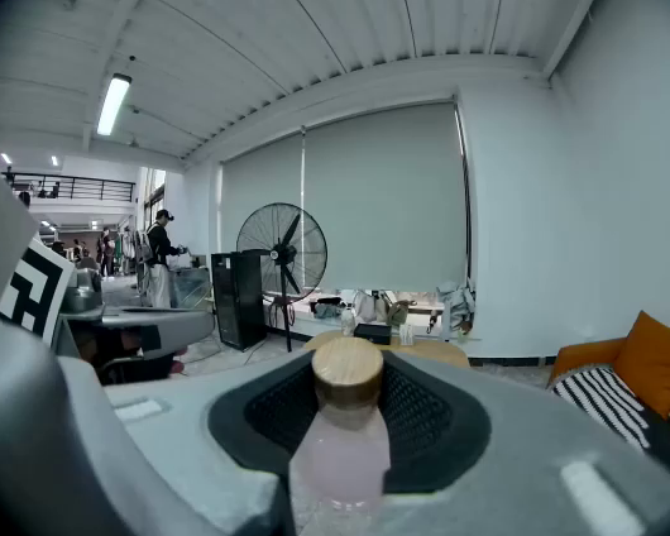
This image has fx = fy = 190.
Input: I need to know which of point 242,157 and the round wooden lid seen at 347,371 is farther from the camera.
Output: Point 242,157
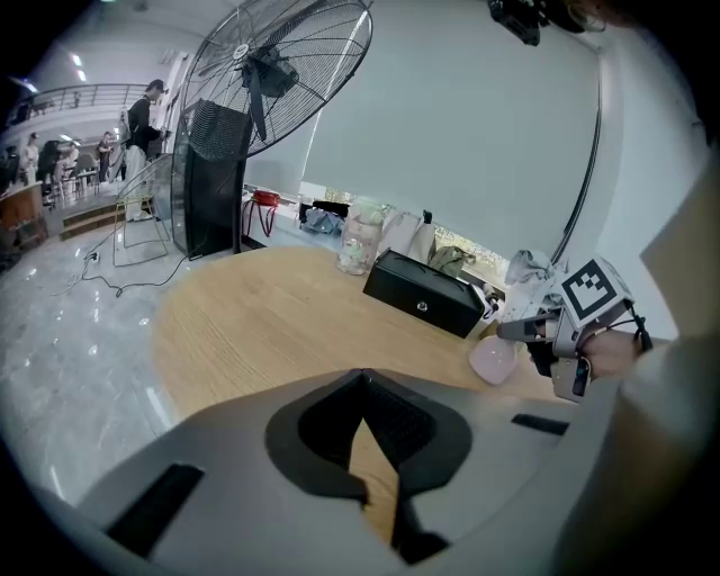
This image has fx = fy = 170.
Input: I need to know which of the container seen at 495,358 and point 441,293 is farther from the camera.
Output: Point 441,293
